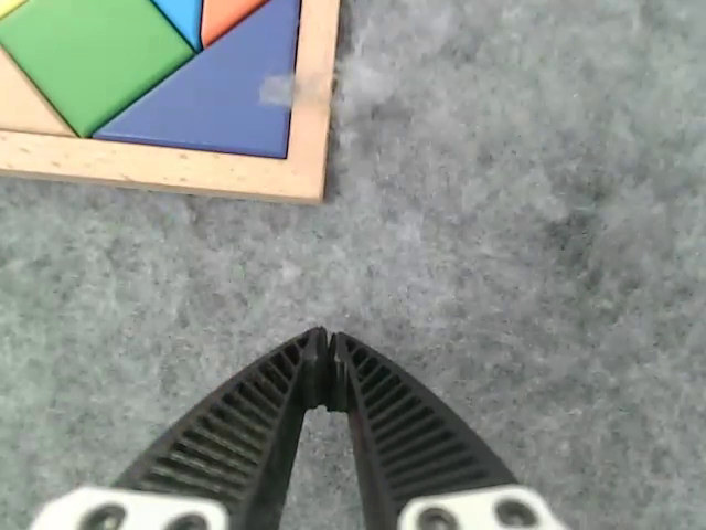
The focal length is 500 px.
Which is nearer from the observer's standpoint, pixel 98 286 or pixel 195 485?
pixel 195 485

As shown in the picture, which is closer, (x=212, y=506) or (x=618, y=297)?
(x=212, y=506)

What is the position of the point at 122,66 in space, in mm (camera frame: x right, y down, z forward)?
(-60, -50, 125)

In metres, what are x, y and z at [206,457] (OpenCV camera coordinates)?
(-0.028, 0.034, 0.088)

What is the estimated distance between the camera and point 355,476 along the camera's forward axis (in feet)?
0.430

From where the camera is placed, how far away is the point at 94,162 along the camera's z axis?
0.407 feet

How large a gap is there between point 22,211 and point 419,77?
0.369 ft

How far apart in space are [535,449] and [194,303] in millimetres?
100

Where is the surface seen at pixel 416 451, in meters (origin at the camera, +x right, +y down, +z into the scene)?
(0.009, 0.033, 0.089)

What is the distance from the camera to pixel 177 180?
126 millimetres

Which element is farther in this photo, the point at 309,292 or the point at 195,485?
the point at 309,292

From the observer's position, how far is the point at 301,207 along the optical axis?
0.136m

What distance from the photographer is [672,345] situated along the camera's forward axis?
14.3 cm

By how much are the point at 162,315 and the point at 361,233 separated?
57 mm

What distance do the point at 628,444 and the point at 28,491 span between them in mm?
159

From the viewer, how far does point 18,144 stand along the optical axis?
4.82 inches

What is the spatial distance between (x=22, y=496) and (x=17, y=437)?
15 mm

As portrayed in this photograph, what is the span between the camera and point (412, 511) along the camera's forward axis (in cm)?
7.2

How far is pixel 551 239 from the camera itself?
0.141 meters

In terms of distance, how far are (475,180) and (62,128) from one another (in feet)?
0.356

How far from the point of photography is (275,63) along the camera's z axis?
0.131 m
